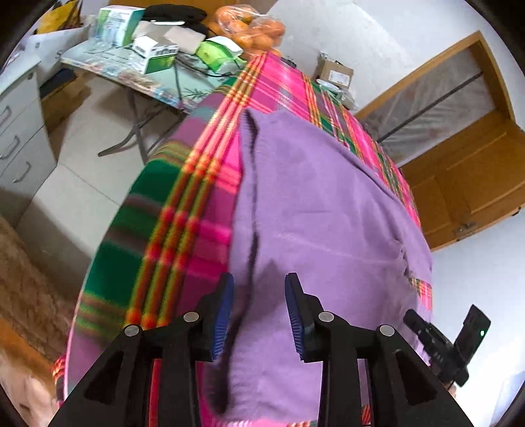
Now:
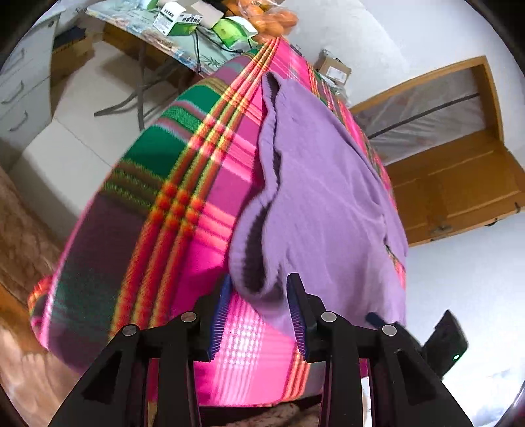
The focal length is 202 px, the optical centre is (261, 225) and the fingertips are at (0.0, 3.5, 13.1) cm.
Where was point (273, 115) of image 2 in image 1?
[251, 176]
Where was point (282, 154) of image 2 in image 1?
[261, 236]
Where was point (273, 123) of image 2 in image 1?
[252, 187]
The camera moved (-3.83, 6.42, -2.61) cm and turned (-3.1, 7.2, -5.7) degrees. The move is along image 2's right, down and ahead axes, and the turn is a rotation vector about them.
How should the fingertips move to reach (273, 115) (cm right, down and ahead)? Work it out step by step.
In image 1: (251, 176)
Lens distortion: too large to triangulate
Depth by eye: about 19.2 cm
Right of the camera: about 1.3 cm
Down from the camera: about -11.7 cm
Offset = (right, down, depth) - fingertips = (1.3, -11.7, 19.2) - (0.0, 3.5, 13.1) = (1.3, -15.2, 6.1) cm
Between the fingers? no
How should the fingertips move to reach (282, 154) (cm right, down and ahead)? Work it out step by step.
In image 1: (261, 236)
Lens distortion: small
Without the rotation = (261, 236) rotated by (3.1, -7.2, 5.7) degrees = (235, 224)
Disparity in y = 224 - 154 = 70 px
Pixels from centre = 224 - 225 = -1 px
Depth = (focal length * move down - pixels from centre * move ahead) / disparity = (202 * 6.42 - (-1) * (-2.61)) / 70 = (1296.84 - 2.61) / 70 = 1294.23 / 70 = 18.5 cm
Right of the camera: about 2.0 cm
Down from the camera: about -6.8 cm
Offset = (right, down, depth) - fingertips = (2.0, -6.8, 18.5) - (0.0, 3.5, 13.1) = (2.0, -10.3, 5.4) cm
Between the fingers? no
